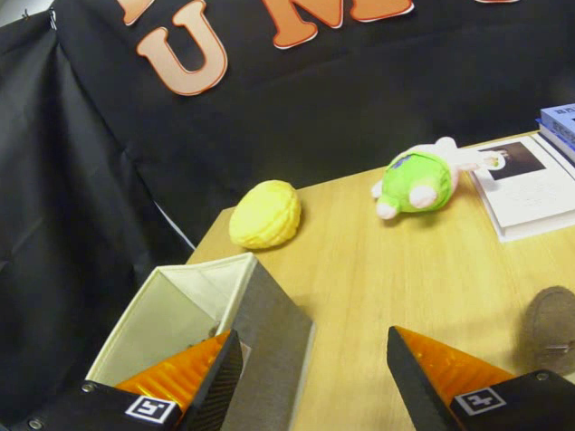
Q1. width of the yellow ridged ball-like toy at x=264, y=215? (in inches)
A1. 5.8

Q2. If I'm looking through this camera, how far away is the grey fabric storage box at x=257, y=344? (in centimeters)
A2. 27.6

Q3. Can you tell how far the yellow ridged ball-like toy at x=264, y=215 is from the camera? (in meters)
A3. 0.574

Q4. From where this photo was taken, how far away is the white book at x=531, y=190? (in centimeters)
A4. 37.8

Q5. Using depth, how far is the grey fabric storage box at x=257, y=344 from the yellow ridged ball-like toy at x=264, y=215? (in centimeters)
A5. 33.5

